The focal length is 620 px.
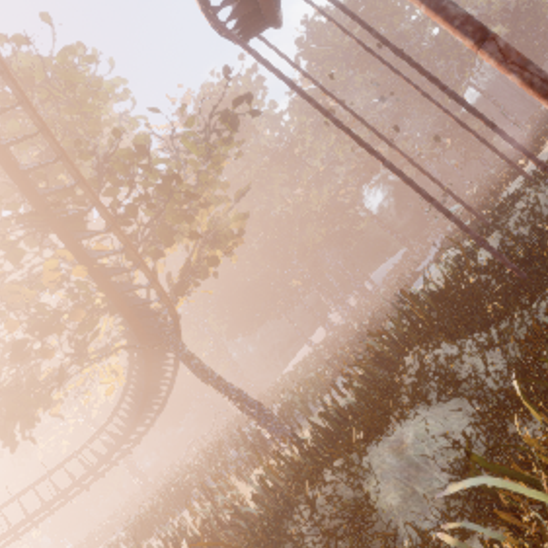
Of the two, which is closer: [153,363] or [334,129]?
[153,363]

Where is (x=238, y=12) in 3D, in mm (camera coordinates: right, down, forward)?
(-782, -6184, 14101)

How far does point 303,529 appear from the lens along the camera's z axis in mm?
10246

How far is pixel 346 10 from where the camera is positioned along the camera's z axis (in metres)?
13.3

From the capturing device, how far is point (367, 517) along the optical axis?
386 inches

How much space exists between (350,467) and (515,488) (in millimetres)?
5984

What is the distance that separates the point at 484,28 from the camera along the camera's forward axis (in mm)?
3318

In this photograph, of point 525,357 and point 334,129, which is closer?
point 525,357

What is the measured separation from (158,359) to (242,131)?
50369 mm

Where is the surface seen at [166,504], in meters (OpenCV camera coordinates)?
(-4.58, 10.13, 31.11)

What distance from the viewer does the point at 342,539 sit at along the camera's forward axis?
9.85 meters

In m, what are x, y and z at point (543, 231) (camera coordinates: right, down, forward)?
(7.32, -1.21, 16.10)

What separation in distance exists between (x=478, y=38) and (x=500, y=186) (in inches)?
1214

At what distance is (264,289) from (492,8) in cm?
3935

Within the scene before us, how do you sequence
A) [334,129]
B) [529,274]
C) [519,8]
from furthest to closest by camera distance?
[334,129] → [519,8] → [529,274]

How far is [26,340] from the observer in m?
20.6

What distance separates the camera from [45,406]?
24697 millimetres

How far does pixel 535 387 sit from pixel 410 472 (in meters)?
2.26

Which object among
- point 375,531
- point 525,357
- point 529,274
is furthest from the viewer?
point 529,274

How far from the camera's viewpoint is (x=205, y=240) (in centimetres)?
3088

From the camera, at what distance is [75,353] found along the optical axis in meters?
22.5

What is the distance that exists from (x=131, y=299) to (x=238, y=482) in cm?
842
